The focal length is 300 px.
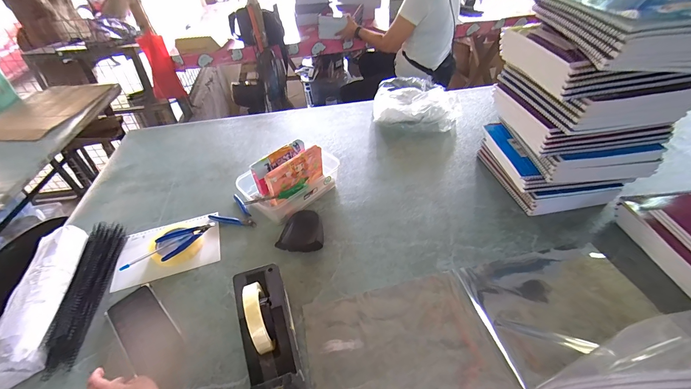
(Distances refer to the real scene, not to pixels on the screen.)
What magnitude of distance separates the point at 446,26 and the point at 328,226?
1.276 metres

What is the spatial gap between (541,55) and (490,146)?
0.286 m

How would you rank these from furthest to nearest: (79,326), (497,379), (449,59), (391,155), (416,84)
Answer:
1. (449,59)
2. (416,84)
3. (391,155)
4. (79,326)
5. (497,379)

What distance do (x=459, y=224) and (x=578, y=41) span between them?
0.395 meters

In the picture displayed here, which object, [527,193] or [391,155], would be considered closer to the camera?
[527,193]

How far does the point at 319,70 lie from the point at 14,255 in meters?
1.978

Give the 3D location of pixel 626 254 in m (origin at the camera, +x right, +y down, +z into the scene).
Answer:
(0.578, 0.124, 0.618)

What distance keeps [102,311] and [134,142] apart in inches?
26.70

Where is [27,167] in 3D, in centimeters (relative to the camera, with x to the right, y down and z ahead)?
(-129.7, -11.1, 121.1)

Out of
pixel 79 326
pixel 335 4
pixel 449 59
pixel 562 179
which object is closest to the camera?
pixel 79 326

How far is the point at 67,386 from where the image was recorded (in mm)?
479

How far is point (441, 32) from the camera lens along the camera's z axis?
1470mm

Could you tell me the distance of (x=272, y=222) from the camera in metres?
0.700

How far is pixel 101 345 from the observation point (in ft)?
1.699

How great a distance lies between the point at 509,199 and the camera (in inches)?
28.81

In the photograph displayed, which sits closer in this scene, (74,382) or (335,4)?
(74,382)

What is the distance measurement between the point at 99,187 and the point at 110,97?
3.893ft

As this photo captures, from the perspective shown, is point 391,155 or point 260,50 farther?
point 260,50

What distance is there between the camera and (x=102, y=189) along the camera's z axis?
0.850m

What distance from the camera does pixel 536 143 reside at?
0.574 m

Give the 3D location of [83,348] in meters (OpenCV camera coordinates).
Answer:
(-0.456, 0.268, 0.515)

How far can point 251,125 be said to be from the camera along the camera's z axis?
106.4 cm

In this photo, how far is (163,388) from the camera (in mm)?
459
